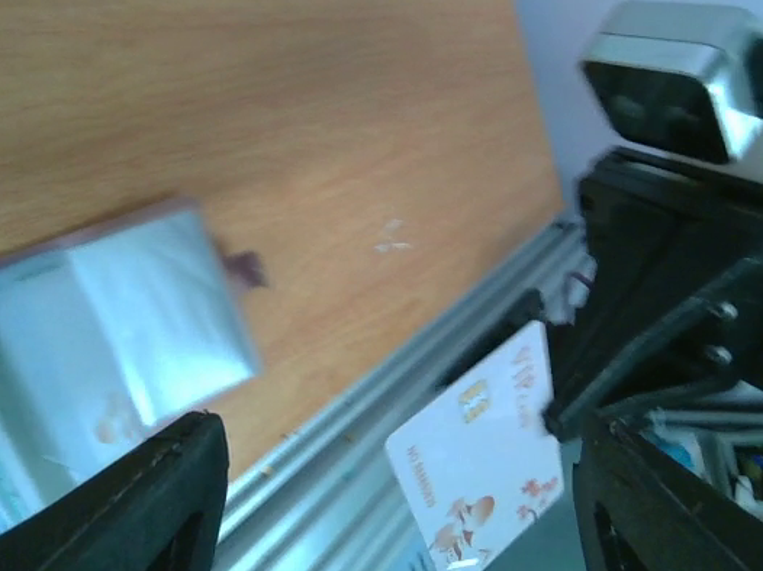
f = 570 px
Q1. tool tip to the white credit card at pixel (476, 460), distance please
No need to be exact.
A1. Roughly 3 inches.

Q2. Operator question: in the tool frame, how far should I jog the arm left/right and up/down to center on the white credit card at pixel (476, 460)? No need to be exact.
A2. Right: 1 inch, down: 2 inches.

